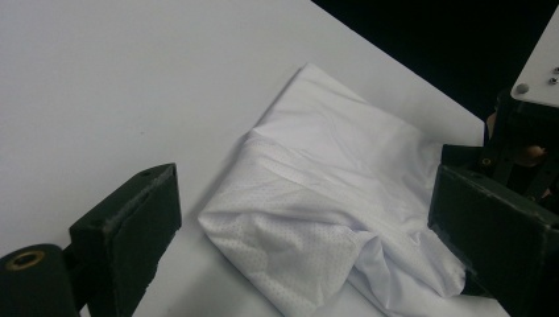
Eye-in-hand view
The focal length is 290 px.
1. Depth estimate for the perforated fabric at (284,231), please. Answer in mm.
148
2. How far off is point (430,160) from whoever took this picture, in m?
0.293
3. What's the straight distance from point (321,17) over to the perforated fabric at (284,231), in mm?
382
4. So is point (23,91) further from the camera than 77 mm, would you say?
Yep.
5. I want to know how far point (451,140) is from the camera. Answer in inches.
13.6
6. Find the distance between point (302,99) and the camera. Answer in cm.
25.8
